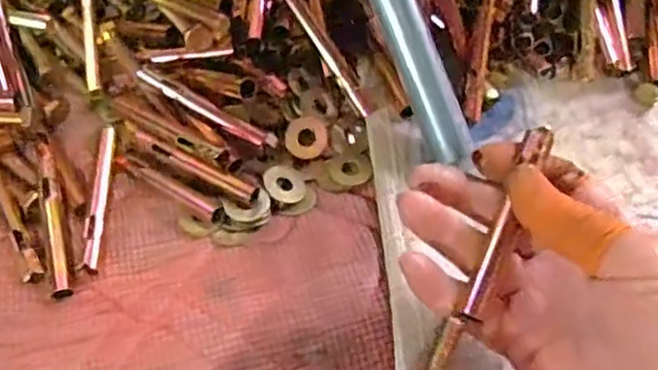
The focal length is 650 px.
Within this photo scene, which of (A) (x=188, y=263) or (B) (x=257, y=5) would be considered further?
(B) (x=257, y=5)

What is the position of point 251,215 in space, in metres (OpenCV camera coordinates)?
(-0.042, 0.016, 0.353)

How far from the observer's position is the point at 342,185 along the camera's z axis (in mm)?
370

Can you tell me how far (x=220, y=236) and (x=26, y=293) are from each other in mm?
102

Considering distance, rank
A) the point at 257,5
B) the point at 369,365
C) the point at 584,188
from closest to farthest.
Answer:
the point at 584,188 → the point at 369,365 → the point at 257,5

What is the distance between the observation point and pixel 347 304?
0.321 metres

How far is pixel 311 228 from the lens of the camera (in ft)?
1.155

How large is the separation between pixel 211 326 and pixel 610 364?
0.570 feet

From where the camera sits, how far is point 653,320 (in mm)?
225

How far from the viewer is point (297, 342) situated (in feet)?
1.022

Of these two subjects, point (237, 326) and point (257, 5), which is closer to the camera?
point (237, 326)

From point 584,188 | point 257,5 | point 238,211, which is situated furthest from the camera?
point 257,5

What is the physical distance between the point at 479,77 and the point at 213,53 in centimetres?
15.8

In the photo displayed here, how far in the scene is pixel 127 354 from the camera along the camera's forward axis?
305 millimetres

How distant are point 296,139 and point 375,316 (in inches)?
4.66

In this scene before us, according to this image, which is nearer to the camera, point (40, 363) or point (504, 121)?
point (40, 363)

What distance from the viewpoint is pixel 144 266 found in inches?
13.04

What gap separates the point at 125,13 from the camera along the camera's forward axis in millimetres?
428

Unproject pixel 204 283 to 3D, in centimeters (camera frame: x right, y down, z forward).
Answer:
(-6.3, 5.0, 32.8)

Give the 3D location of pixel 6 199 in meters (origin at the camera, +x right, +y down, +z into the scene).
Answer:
(-0.173, 0.008, 0.339)

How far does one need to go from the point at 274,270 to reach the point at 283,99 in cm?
10.9

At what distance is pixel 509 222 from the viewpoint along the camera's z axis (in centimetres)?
26.4
